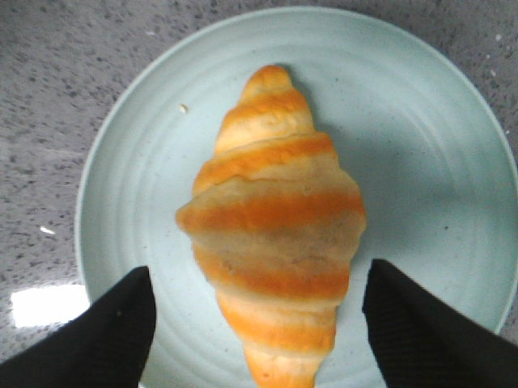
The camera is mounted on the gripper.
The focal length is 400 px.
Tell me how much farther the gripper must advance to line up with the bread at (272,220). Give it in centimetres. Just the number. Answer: 4.4
